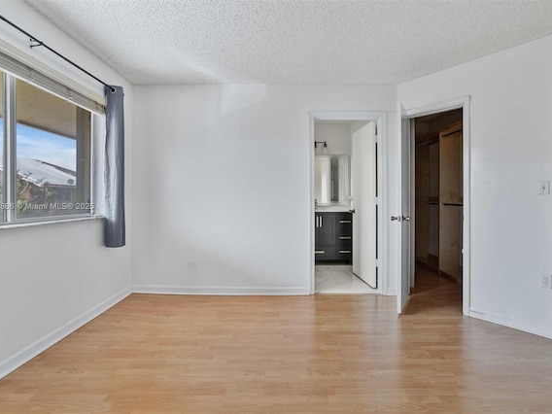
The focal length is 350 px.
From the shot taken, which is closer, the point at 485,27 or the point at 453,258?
the point at 485,27

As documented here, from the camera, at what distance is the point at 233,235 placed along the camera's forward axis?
3.99m

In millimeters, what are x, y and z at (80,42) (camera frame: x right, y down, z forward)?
(-1616, -1361, 2939)

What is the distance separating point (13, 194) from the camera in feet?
7.49

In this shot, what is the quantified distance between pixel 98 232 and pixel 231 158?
5.07 ft

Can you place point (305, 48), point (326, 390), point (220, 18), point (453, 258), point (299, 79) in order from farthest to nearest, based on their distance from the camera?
point (453, 258) > point (299, 79) > point (305, 48) > point (220, 18) > point (326, 390)

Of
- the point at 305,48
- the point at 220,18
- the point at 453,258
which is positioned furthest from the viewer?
the point at 453,258

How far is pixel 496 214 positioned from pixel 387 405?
2.09 meters

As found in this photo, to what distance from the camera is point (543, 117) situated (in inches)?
109

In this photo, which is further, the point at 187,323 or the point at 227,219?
the point at 227,219

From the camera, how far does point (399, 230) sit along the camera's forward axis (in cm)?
331

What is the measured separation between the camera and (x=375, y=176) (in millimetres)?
4086

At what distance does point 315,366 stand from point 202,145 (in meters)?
2.68

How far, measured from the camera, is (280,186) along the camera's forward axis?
13.0 ft

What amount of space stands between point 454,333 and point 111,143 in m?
3.41

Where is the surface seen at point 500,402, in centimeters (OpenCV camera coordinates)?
(117, 102, 183)

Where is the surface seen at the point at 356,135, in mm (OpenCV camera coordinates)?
(1082, -963, 4743)

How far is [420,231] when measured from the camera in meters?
5.77

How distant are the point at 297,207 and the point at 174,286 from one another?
1662 millimetres

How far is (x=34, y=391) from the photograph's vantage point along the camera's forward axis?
1978 mm

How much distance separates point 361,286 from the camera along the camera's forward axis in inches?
169

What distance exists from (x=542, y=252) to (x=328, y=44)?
7.90 feet

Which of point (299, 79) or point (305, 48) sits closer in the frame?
point (305, 48)
